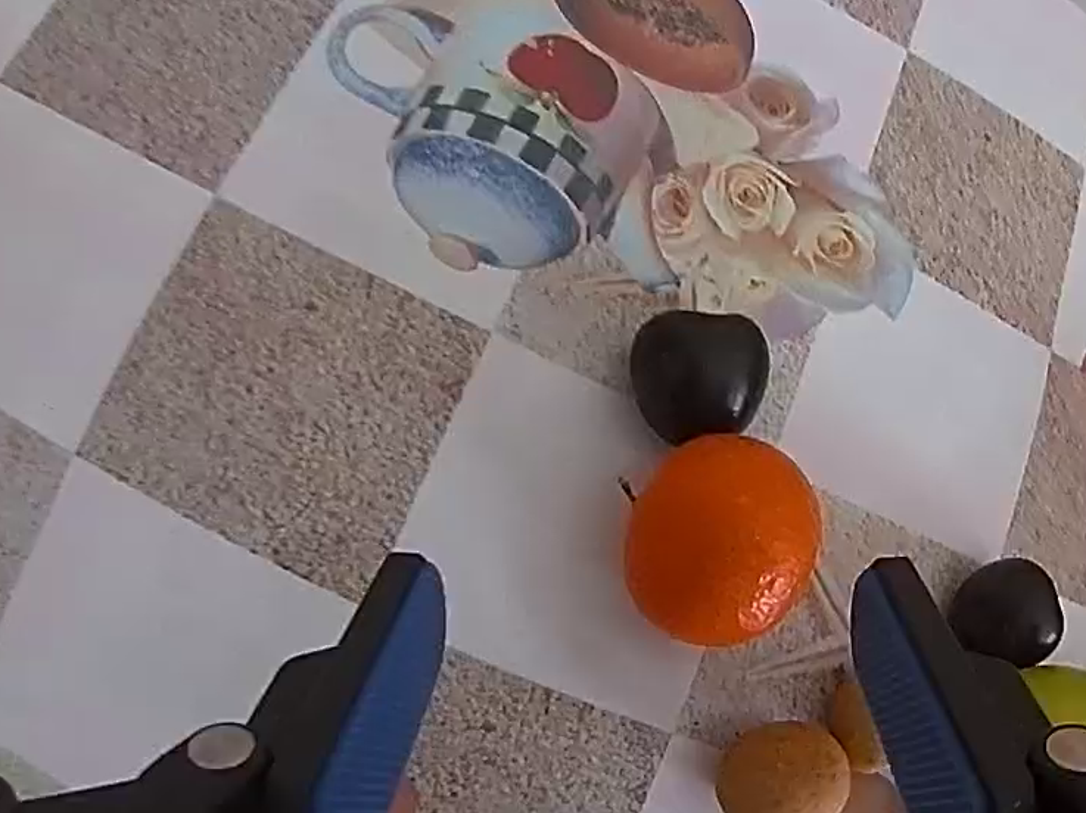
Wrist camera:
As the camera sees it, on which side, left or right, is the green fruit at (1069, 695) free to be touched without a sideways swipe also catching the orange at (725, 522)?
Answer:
right
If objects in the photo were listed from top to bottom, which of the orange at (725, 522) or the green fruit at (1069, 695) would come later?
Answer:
the green fruit
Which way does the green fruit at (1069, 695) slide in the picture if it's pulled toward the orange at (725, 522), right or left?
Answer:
left
